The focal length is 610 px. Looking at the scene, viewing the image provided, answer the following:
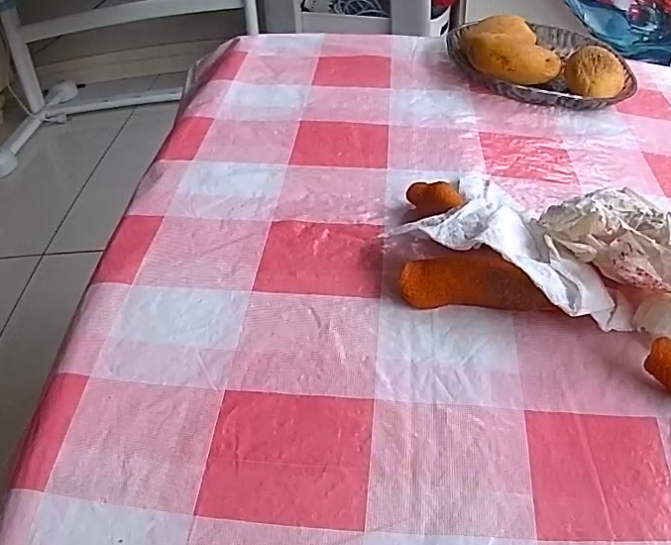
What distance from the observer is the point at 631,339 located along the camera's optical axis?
8.30 inches

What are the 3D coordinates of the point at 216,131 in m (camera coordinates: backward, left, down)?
(-0.337, 0.066, -0.081)

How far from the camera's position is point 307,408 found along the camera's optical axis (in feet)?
0.620

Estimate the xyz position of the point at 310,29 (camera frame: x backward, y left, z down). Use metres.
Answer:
(-1.160, 0.046, -0.491)

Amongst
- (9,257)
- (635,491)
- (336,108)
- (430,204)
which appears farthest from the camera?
(9,257)

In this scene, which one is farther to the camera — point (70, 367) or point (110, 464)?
point (70, 367)

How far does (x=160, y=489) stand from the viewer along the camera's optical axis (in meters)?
0.166

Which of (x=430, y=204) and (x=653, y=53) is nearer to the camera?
(x=430, y=204)

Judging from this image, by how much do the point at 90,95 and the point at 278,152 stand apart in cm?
127.3

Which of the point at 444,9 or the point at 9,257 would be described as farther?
the point at 444,9

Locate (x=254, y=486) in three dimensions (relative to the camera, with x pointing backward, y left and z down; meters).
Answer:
(-0.167, 0.023, 0.061)

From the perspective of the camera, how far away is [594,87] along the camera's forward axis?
14.23 inches

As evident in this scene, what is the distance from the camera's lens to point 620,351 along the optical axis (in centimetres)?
20.6

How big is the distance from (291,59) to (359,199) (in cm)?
18.5

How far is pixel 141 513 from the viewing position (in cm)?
15.9

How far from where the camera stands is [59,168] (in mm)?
1173

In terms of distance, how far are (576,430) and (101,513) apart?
0.149 m

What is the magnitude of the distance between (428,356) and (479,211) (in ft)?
0.200

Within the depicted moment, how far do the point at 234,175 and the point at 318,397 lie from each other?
14.6 cm

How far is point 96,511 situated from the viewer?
15.9 cm

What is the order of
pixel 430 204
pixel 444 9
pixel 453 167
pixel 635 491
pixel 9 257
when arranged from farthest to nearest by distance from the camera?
pixel 444 9 > pixel 9 257 > pixel 453 167 > pixel 430 204 > pixel 635 491

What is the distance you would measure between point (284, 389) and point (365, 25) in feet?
3.501

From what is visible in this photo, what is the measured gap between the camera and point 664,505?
0.513 ft
